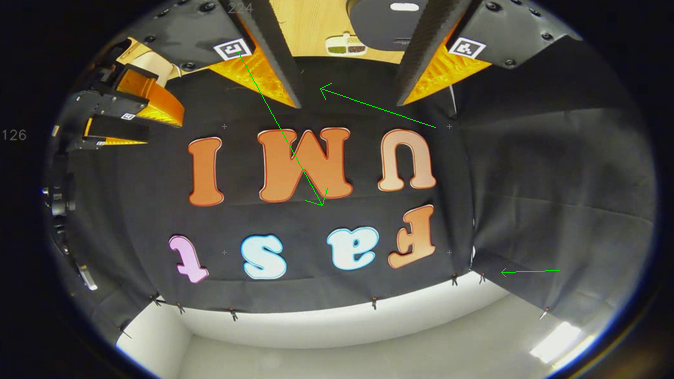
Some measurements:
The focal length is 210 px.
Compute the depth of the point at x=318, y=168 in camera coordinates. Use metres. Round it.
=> 0.78 meters
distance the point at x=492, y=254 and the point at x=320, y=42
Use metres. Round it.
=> 1.52 meters
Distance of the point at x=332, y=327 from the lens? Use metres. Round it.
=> 0.99 meters
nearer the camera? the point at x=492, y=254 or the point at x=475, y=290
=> the point at x=492, y=254
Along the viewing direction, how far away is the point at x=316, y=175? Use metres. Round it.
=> 0.78 meters
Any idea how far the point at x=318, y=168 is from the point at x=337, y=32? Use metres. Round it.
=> 0.59 meters
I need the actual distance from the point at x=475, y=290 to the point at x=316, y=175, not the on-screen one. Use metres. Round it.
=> 1.86 meters
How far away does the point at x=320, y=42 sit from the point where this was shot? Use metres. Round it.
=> 0.56 meters
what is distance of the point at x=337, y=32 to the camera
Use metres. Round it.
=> 0.50 meters
